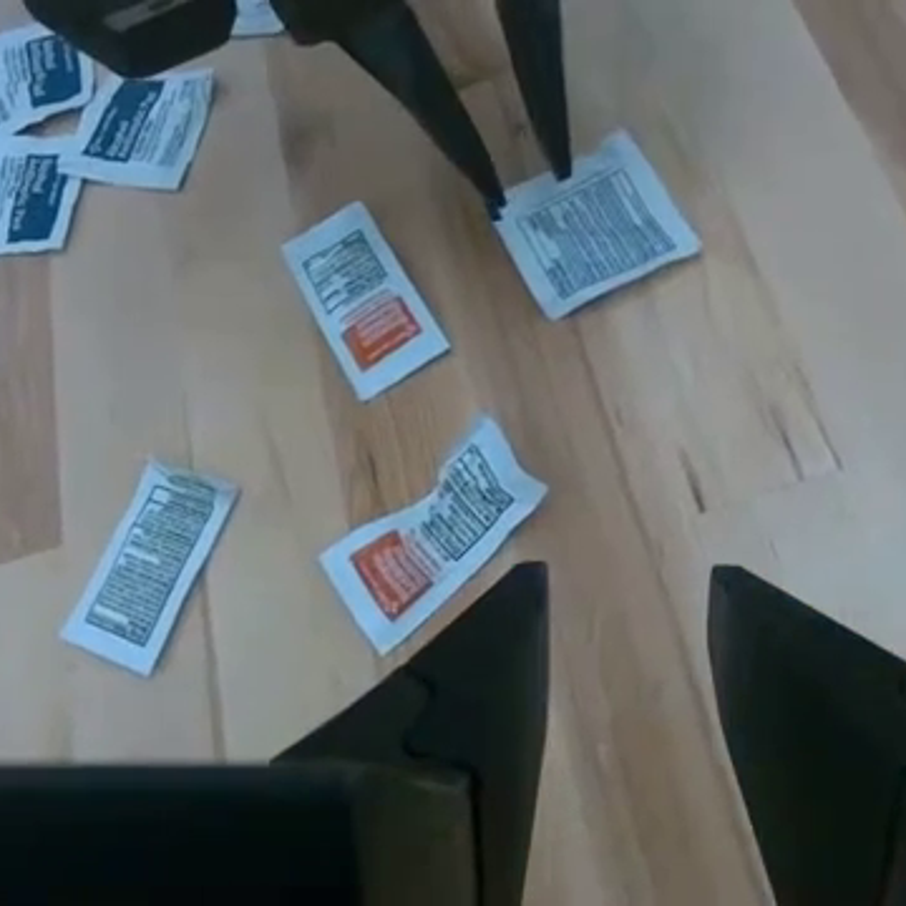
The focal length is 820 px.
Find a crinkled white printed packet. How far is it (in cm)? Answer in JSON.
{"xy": [592, 227], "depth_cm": 24.4}
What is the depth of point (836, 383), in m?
0.22
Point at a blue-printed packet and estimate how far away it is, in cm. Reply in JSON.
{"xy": [144, 117], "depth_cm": 29.1}
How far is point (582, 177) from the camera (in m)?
0.25
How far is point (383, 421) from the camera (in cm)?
23.5
